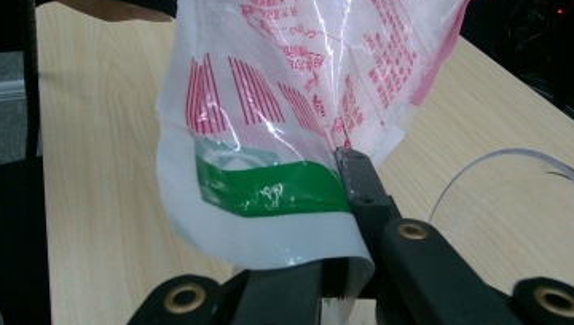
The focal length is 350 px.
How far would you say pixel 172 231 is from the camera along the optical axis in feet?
0.89

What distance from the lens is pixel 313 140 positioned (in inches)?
3.46

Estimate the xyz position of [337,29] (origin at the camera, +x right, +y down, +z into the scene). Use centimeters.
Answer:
(2.0, -5.1, 13.2)

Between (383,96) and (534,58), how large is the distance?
2.01 m

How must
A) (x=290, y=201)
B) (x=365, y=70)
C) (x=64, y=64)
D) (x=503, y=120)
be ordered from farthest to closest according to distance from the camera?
(x=503, y=120) > (x=64, y=64) > (x=365, y=70) > (x=290, y=201)

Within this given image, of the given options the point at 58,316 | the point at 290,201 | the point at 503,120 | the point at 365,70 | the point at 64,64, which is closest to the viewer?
the point at 290,201

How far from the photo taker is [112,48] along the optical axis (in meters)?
0.41

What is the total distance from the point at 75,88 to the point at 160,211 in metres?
0.18

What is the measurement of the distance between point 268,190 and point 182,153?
2.1 cm

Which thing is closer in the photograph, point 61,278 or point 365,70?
point 365,70

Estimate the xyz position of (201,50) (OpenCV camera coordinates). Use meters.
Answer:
(-0.022, -0.029, 0.089)

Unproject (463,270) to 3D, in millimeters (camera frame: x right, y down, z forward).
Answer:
(32, 19, 61)

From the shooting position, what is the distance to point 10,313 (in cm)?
30.6

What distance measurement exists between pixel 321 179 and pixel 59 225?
0.843 feet

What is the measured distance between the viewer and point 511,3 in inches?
51.99

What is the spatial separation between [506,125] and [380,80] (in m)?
0.36

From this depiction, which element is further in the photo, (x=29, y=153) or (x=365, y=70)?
(x=29, y=153)

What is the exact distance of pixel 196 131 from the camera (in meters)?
0.08

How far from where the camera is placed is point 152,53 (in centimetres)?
41.6

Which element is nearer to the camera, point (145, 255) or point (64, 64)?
point (145, 255)

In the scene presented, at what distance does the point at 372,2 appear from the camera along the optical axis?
135mm

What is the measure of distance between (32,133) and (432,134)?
1.464ft

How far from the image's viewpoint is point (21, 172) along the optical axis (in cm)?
38.6
